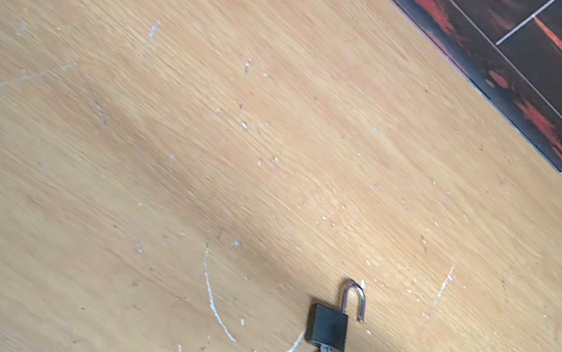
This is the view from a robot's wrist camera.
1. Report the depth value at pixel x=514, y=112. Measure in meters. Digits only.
0.607
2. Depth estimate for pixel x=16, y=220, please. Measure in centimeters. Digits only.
25.6
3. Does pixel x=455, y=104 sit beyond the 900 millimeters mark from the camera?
Nope
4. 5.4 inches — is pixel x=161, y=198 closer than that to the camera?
Nope
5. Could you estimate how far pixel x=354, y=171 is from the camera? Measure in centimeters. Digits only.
40.9
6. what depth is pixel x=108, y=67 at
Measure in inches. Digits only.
12.9
